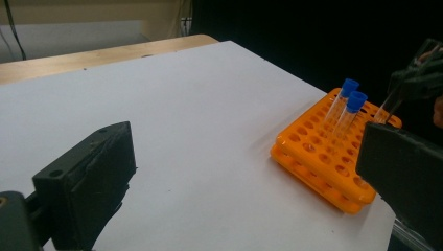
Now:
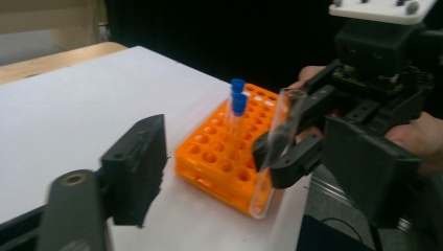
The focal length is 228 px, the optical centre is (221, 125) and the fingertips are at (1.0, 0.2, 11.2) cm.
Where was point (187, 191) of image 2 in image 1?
[280, 175]
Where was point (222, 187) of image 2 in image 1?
[319, 177]
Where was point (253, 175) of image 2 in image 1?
[352, 172]
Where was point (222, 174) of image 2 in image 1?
[321, 164]
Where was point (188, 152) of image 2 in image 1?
[289, 138]
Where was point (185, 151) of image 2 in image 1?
[286, 137]
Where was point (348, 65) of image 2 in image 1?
out of view
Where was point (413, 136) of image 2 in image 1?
out of view
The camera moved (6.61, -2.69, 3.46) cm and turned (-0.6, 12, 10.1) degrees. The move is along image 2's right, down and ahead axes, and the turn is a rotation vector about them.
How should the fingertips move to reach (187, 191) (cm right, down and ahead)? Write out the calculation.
Match in image 1: (280, 175)
Lens distortion: small
With the camera's turn undone = (280, 175) rotated by (0.6, -12, -10.1) degrees = (238, 164)
Parallax in x = 238 - 187 = 51 px
Pixels from centre = 238 - 221 = 17 px
Depth = (focal length × move right - pixels from centre × move ahead) / parallax = (228 × 6.61 - 17 × 3.46) / 51 = (1507.08 - 58.82) / 51 = 1448.26 / 51 = 28.4 cm
Right of the camera = (x - centre x) × depth / focal length = (187 - 221) × 28.4 / 228 = -4.2 cm
Down from the camera = (y - centre y) × depth / focal length = (191 - 125) × 28.4 / 228 = 8.2 cm
From the fingertips = (right, down, depth) - fingertips = (-4.2, 8.2, 28.4) - (1.0, 0.2, 11.2) = (-5.2, 8.0, 17.2) cm
Would the fingertips close on that exact spot? no
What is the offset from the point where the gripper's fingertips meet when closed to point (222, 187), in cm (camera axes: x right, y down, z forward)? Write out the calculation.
Match in image 1: (319, 177)
Lens distortion: small
With the camera's turn undone = (319, 177) rotated by (0.6, -12, -10.1) degrees = (273, 158)
Parallax in x = 273 - 222 = 51 px
Pixels from centre = 273 - 221 = 52 px
Depth = (focal length × move right - pixels from centre × move ahead) / parallax = (228 × 6.61 - 52 × 3.46) / 51 = (1507.08 - 179.92) / 51 = 1327.16 / 51 = 26.0 cm
Right of the camera = (x - centre x) × depth / focal length = (222 - 221) × 26.0 / 228 = 0.1 cm
Down from the camera = (y - centre y) × depth / focal length = (187 - 125) × 26.0 / 228 = 7.1 cm
From the fingertips = (right, down, depth) - fingertips = (0.1, 7.1, 26.0) - (1.0, 0.2, 11.2) = (-0.9, 6.9, 14.8) cm
Would the fingertips close on that exact spot? no
